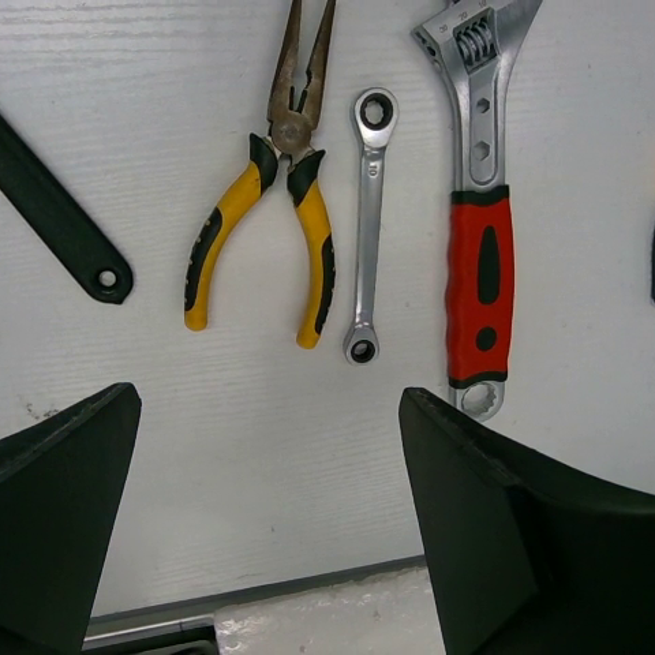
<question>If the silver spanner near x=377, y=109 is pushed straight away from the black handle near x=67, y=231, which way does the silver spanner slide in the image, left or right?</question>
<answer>Right</answer>
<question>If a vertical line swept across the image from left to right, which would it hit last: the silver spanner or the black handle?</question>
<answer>The silver spanner</answer>
